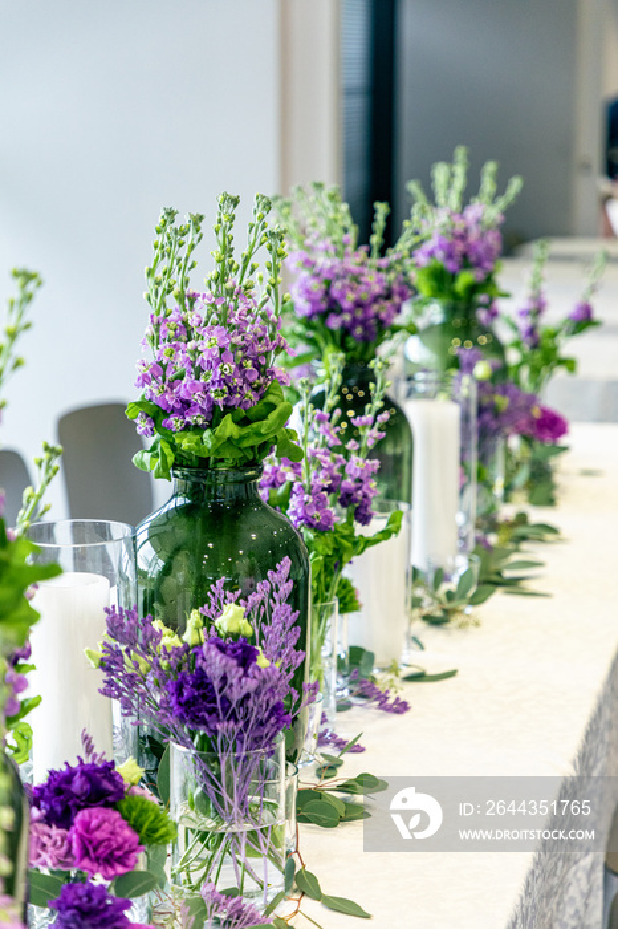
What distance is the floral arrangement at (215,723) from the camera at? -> Around 136.9 cm.
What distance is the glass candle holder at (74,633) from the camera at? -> Around 151.7 cm.
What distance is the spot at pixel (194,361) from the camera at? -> Around 158.0 cm.
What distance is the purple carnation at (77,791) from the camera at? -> Around 133.5 cm.
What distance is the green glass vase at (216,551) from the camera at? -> Around 159.1 cm.
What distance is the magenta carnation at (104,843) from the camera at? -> Around 129.4 cm.
